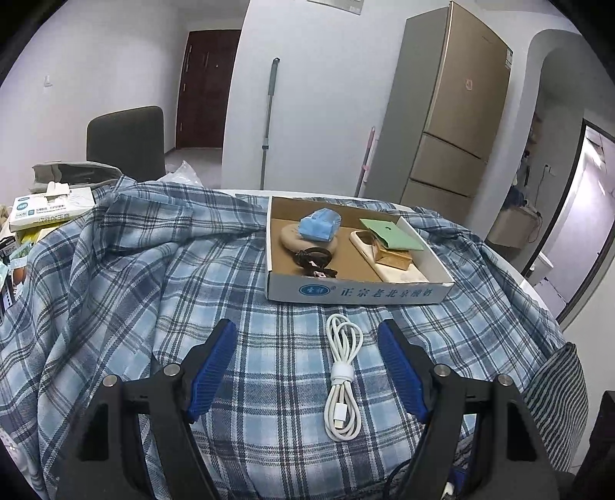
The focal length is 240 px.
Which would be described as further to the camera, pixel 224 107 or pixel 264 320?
pixel 224 107

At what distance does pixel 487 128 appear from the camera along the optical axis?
2.801ft

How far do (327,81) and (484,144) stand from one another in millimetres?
965

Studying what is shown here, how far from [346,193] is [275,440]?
1.558 m

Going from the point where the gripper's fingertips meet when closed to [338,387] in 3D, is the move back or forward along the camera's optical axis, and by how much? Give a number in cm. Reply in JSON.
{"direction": "forward", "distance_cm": 3.8}

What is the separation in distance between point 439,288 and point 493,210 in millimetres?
1648

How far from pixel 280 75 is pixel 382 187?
0.897m

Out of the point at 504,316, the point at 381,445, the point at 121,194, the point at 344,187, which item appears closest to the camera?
the point at 381,445

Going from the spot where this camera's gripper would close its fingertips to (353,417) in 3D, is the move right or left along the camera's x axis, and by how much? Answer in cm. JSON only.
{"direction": "right", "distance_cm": 3.6}

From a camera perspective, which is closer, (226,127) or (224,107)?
(226,127)

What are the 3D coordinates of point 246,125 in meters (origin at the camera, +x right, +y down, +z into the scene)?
(-0.351, -0.770, 1.169)

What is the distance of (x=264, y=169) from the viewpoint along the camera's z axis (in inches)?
52.75

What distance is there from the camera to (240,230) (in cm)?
31.9

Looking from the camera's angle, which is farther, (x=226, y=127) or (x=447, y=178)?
(x=226, y=127)

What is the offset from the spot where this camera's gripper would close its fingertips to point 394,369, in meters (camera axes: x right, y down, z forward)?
(0.038, 0.012, -0.042)

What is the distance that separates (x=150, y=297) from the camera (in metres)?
0.190

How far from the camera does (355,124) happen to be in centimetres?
126.5

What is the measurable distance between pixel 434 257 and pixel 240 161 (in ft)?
4.227

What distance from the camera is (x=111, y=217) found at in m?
0.194

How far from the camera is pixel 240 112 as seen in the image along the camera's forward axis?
3.654 ft

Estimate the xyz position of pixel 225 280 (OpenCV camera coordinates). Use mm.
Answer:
(-92, 23, 256)

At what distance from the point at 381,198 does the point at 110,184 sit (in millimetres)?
1311

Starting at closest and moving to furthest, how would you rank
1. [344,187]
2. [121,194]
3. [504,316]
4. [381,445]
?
1. [381,445]
2. [121,194]
3. [504,316]
4. [344,187]

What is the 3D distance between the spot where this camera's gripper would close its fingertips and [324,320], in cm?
11.4

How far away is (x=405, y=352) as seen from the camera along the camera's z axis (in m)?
0.085

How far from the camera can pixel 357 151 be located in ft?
4.513

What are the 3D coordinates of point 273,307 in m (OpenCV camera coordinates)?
(-0.035, 0.050, 0.240)
